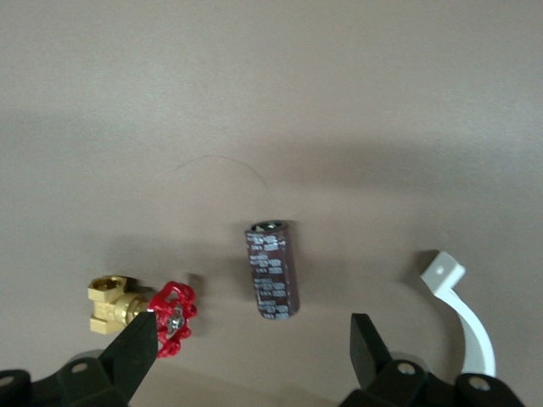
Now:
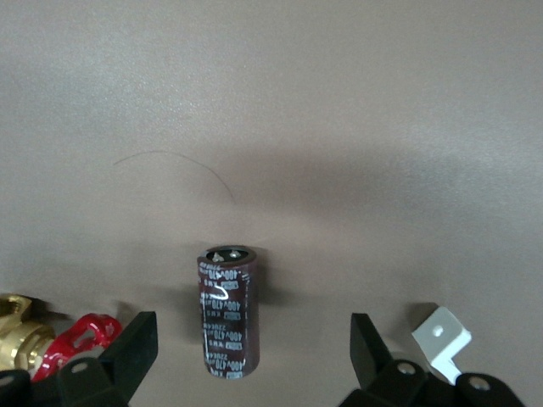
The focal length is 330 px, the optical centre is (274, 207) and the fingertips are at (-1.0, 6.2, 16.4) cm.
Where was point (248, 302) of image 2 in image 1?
[286, 259]
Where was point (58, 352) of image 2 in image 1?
[157, 306]
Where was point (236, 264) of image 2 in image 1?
[274, 231]
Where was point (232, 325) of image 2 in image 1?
[276, 277]
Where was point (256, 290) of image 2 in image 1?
[292, 250]
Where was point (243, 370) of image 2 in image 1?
[288, 312]
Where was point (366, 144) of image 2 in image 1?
[364, 130]
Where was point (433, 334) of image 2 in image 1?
[436, 273]
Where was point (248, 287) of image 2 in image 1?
[285, 248]
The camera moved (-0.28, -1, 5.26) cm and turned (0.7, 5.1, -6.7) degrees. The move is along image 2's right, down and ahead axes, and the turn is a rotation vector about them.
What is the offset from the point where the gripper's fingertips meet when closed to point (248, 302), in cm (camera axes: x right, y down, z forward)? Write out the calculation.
Same point in image 1: (286, 259)
Lens distortion: small
With the camera's turn undone = (286, 259) rotated by (-0.7, -5.1, 6.7) degrees = (250, 263)
Parallax in y = 263 - 302 = -39 px
Pixels from centre = 263 - 207 = 56 px
Depth = (focal length × move down - pixels from centre × move ahead) / parallax = (330 × (-1) - 56 × 5.26) / (-39) = (-330 - 294.56) / (-39) = -624.56 / (-39) = 16.0 cm
Right of the camera = (x - centre x) × depth / focal length = (248 - 274) × 16.0 / 330 = -1.3 cm
Down from the camera = (y - centre y) × depth / focal length = (302 - 207) × 16.0 / 330 = 4.6 cm
From the fingertips = (right, down, depth) - fingertips = (-1.3, 4.6, 16.0) - (-1.0, 6.2, 16.4) = (-0.3, -1.6, -0.4) cm
Would the fingertips close on that exact spot? maybe
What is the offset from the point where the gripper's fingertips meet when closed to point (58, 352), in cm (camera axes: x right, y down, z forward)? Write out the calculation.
Same point in image 1: (157, 306)
Lens distortion: small
With the camera's turn undone = (157, 306) rotated by (-0.7, -5.1, 6.7) degrees = (111, 298)
Parallax in y = 298 - 352 = -54 px
Pixels from centre = 298 - 207 = 91 px
Depth = (focal length × move down - pixels from centre × move ahead) / parallax = (330 × (-1) - 91 × 5.26) / (-54) = (-330 - 478.66) / (-54) = -808.66 / (-54) = 15.0 cm
Right of the camera = (x - centre x) × depth / focal length = (58 - 274) × 15.0 / 330 = -9.8 cm
Down from the camera = (y - centre y) × depth / focal length = (352 - 207) × 15.0 / 330 = 6.6 cm
From the fingertips = (right, down, depth) - fingertips = (-9.8, 6.6, 15.0) - (-1.0, 6.2, 16.4) = (-8.8, 0.4, -1.4) cm
Would the fingertips close on that exact spot? no
